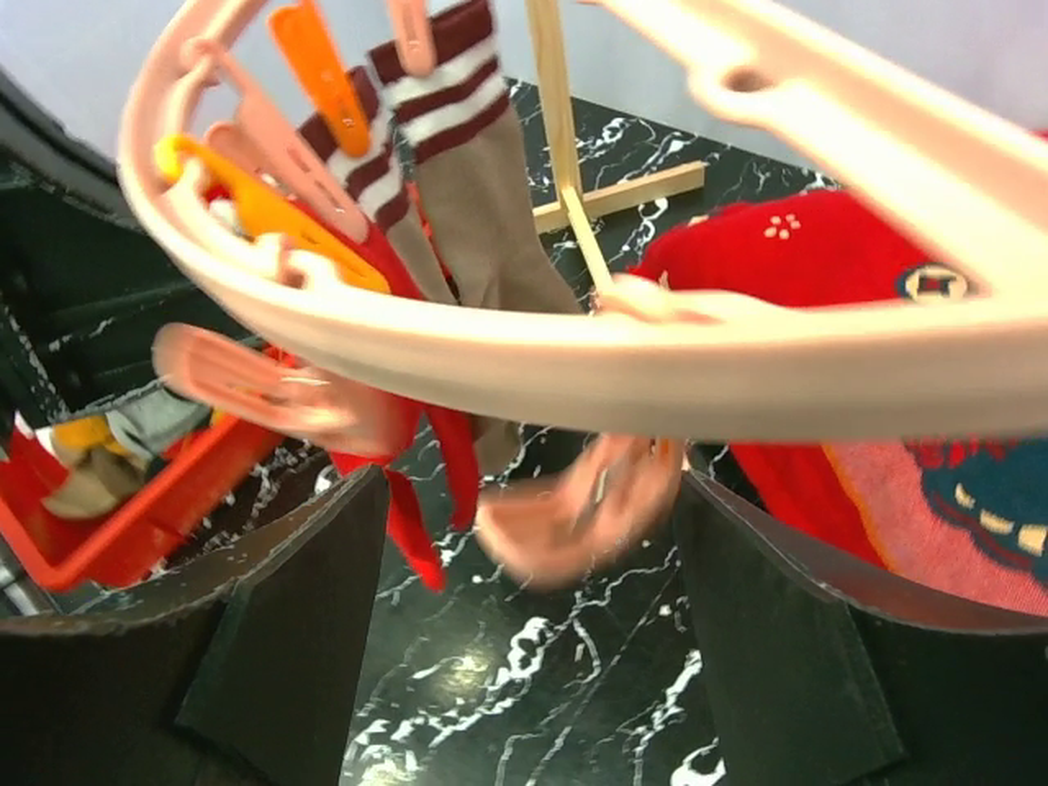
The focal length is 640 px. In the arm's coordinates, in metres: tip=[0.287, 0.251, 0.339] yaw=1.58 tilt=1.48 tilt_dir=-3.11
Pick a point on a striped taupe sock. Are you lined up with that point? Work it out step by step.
Striped taupe sock: at (475, 197)
Going straight down, the gripper lands at: (617, 711)
Offset right in the picture ~ -0.036 m
Offset up in the picture ~ 0.193 m
Picture right, in the arm's axes = (cos(yaw), sin(yaw)) = (cos(1.58), sin(1.58)) = (-0.009, 1.000)
Picture up, in the arm's axes = (-sin(yaw), cos(yaw)) = (-1.000, -0.009)
Move = offset right * picture right + offset up * picture up = -0.036 * (-0.009, 1.000) + 0.193 * (-1.000, -0.009) = (-0.193, -0.038) m
Goal = tip + move = (0.287, 0.251) + (-0.193, -0.038) = (0.094, 0.213) m
Length of the move = sqrt((-0.193)**2 + (-0.038)**2) = 0.197 m
Lined up (within 0.02 m)? 0.197 >= 0.02, so no
